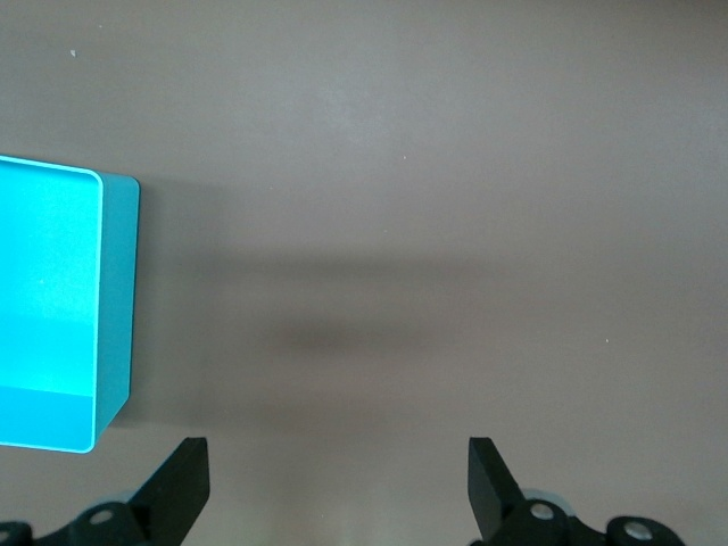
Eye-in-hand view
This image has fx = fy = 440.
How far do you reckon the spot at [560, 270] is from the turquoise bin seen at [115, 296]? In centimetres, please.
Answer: Roughly 54.9cm
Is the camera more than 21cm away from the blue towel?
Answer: This image doesn't seem to have a blue towel in it.
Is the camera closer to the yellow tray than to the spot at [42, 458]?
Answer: I can't spot any yellow tray.
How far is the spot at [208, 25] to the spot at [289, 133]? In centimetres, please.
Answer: Roughly 14.6cm
